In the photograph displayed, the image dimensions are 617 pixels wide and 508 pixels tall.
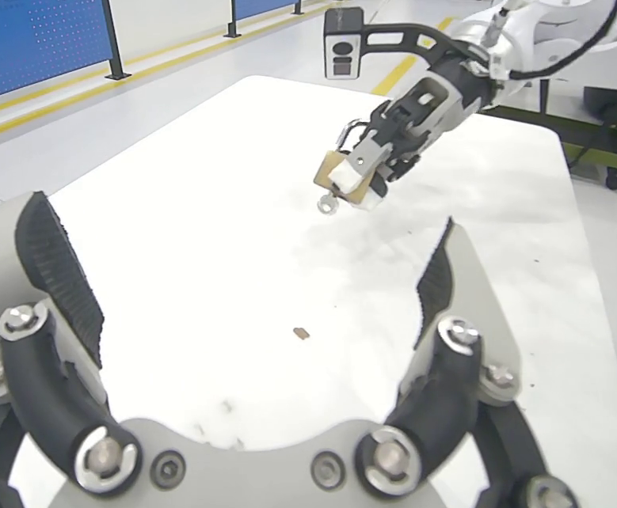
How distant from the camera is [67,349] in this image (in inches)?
2.90

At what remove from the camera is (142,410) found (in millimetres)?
259

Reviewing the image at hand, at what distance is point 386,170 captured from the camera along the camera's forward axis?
13.18 inches

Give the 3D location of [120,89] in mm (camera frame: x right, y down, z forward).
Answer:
(-1211, -1058, 2211)

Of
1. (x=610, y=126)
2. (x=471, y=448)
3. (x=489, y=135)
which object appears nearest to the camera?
(x=471, y=448)

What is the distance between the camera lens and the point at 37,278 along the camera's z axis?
77mm

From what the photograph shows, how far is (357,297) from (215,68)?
2809 mm

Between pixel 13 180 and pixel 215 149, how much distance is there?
148.2 centimetres

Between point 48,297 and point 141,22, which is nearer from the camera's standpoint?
point 48,297

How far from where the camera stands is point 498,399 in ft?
0.280

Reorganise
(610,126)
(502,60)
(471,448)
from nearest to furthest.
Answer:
1. (471,448)
2. (502,60)
3. (610,126)

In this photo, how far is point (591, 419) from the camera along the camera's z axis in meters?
0.297

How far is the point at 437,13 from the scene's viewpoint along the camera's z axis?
13.697 feet

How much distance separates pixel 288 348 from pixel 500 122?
588mm

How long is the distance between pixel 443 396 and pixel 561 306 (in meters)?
0.360

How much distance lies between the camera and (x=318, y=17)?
4118 millimetres

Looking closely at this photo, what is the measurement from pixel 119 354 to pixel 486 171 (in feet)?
1.675

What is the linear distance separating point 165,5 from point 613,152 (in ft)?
9.414

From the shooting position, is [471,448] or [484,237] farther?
[484,237]

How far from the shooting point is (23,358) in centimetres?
6.4

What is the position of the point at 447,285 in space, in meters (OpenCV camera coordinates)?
(0.036, 0.008, 0.107)

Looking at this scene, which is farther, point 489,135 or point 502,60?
point 489,135

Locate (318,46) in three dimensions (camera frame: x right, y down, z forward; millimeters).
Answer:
(110, -1894, 3283)
